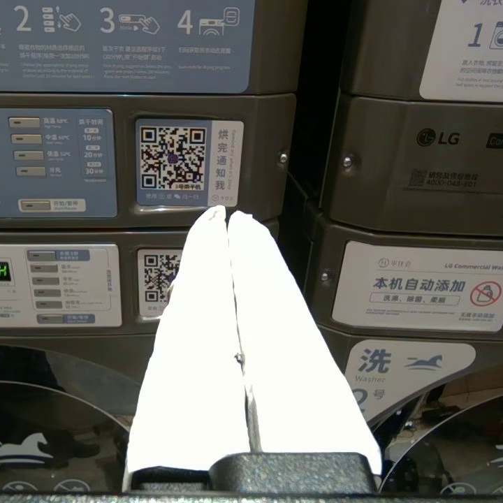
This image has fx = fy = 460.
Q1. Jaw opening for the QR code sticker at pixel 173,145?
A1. ~2.5 inches

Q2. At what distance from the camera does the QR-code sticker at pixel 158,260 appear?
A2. ~19.3 inches

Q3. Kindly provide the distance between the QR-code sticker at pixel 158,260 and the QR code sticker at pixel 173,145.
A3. ~4.9 inches

